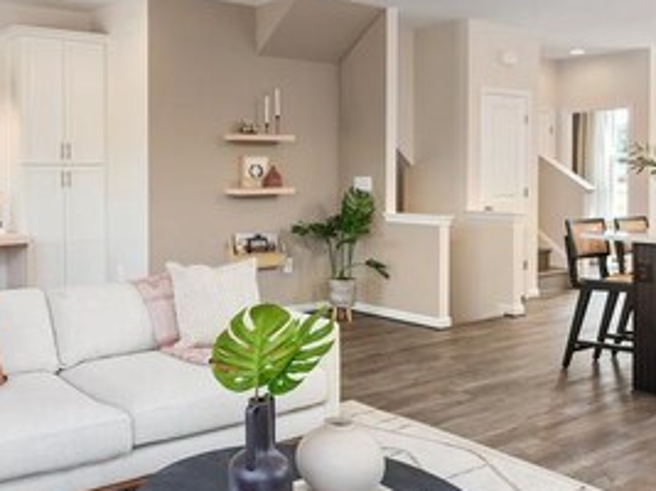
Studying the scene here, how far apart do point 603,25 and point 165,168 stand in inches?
189

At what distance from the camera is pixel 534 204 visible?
28.1 feet

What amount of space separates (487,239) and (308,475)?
5.29 meters

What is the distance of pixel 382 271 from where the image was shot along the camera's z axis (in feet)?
23.0

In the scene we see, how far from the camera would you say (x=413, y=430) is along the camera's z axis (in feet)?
13.3

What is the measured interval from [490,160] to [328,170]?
168cm

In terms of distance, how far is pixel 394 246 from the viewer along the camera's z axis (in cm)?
697

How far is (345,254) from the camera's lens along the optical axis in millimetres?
7153

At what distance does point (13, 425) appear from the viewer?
2.55m

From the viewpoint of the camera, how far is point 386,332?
641 centimetres

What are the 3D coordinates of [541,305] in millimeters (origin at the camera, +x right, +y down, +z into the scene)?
(1975, 529, 7895)

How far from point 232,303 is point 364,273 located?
3577 mm

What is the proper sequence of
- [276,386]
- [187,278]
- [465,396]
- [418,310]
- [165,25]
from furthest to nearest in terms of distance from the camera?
[418,310]
[165,25]
[465,396]
[187,278]
[276,386]

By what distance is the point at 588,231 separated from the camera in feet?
18.5

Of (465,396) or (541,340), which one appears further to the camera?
(541,340)

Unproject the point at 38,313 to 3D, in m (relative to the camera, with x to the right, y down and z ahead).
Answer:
(-1.33, 0.32, 3.28)

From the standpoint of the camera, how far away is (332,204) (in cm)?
723

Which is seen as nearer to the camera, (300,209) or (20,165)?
(20,165)

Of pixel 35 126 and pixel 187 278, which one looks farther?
pixel 35 126

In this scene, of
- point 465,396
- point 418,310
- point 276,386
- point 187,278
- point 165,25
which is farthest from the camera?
point 418,310

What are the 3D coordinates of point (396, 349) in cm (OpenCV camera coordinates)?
(45, 74, 582)

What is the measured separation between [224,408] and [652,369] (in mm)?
2941

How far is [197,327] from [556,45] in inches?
277
